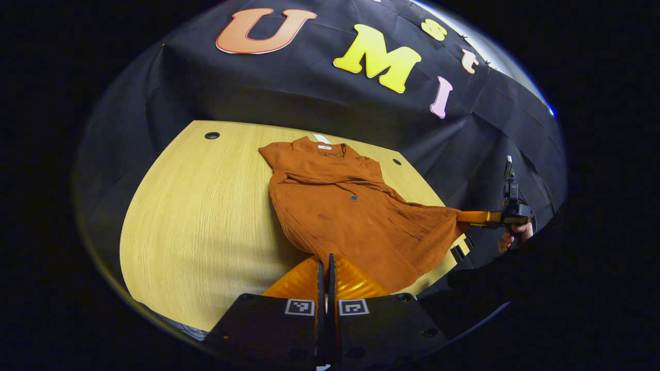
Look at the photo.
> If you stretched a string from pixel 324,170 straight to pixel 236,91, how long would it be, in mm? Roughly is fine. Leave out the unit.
433
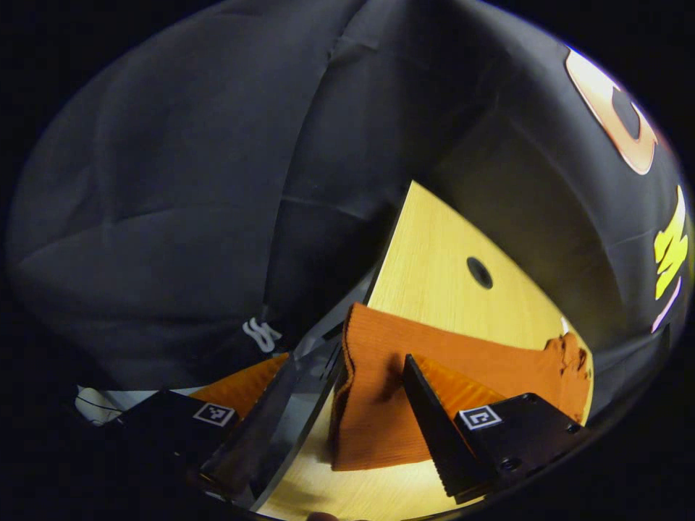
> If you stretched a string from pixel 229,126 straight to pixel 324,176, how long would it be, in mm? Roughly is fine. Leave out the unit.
178
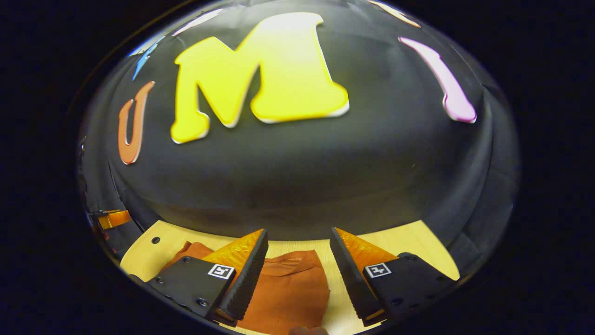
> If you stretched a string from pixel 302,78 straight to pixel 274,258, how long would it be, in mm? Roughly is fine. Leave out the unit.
432
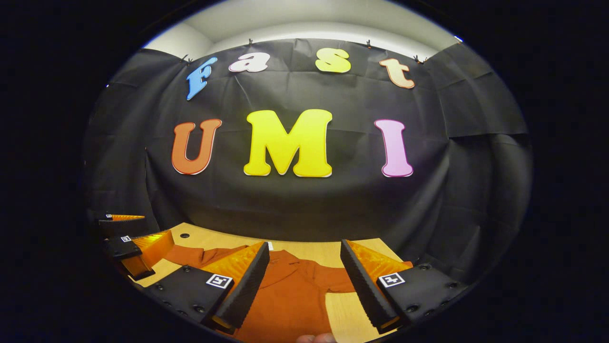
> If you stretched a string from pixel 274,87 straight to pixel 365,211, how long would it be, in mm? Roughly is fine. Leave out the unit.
779
